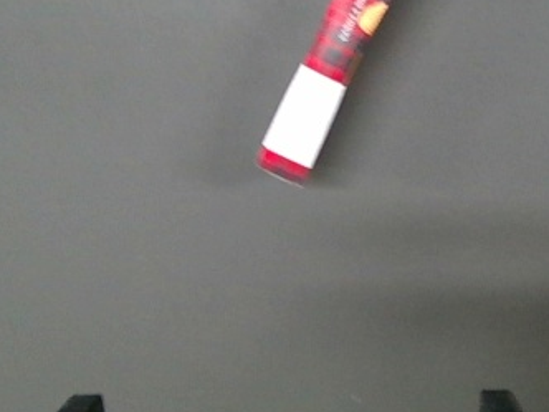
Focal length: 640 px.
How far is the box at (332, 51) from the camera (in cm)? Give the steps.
Real size: about 3.7 cm
Edge pixels: (315, 43), (356, 63)
Size in pixels = sqrt((356 - 315)^2 + (63 - 43)^2) = 46 px
Distance = focal length * real size / size in pixels = 640 * 3.7 / 46 = 51.5 cm
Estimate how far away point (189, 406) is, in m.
0.695
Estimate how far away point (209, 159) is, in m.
0.628
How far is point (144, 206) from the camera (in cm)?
64.1
